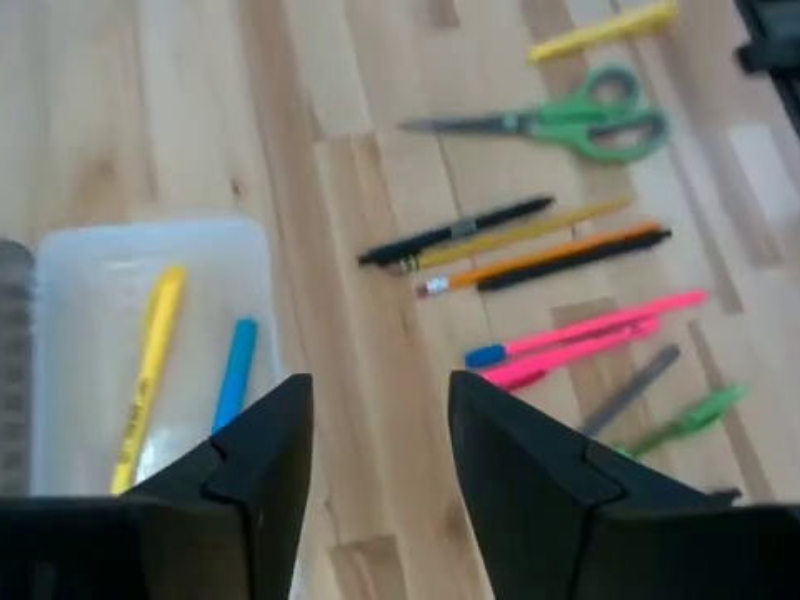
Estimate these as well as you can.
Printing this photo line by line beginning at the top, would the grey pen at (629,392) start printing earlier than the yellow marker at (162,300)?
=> No
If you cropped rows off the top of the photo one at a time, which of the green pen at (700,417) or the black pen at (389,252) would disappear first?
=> The black pen
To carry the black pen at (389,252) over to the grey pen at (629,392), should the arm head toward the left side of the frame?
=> No
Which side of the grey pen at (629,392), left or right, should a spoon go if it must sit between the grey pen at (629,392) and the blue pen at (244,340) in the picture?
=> Left
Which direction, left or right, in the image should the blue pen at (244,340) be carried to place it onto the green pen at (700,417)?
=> Right
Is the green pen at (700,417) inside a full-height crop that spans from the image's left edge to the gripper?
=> No
